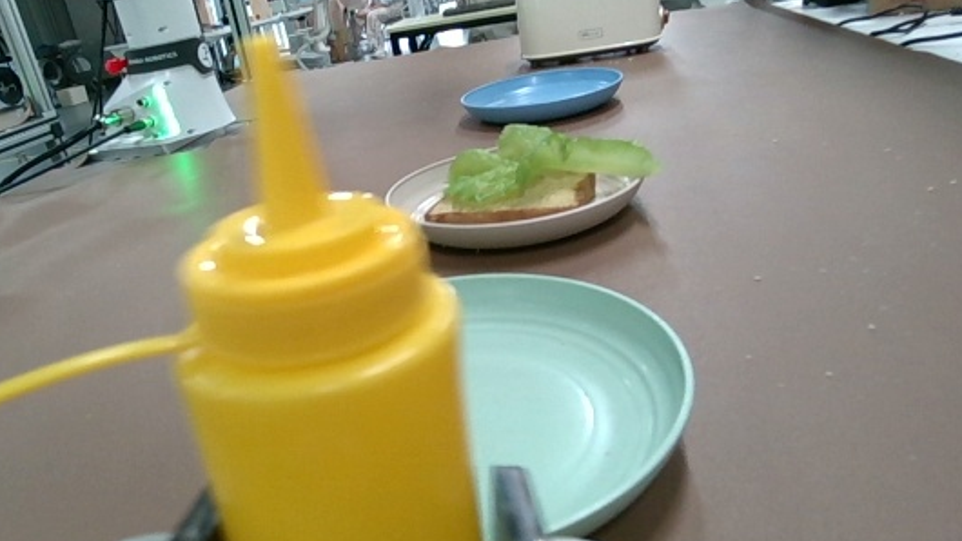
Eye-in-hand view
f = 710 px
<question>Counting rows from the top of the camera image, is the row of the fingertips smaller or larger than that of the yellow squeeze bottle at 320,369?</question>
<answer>Larger.</answer>
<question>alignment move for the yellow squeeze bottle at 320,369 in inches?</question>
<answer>Left by 0.1 inches; up by 2.0 inches.</answer>
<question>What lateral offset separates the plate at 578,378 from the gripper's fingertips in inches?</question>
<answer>Right by 3.2 inches.</answer>
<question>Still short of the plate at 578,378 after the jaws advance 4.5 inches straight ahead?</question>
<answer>Yes.</answer>
